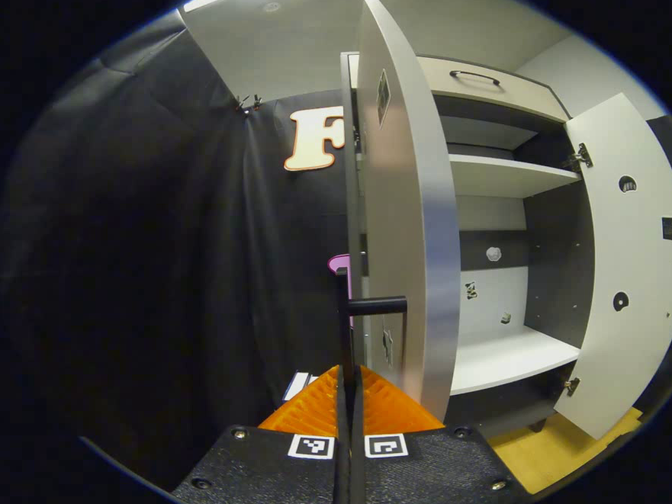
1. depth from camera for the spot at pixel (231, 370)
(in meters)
0.586 m.
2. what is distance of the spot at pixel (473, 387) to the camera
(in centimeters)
31.7 cm.
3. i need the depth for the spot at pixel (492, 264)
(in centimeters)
58.4 cm.
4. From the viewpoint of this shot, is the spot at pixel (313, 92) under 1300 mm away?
Yes.
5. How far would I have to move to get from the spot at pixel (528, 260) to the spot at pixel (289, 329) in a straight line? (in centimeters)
82.8 cm.
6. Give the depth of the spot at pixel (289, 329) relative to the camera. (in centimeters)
80.6 cm.
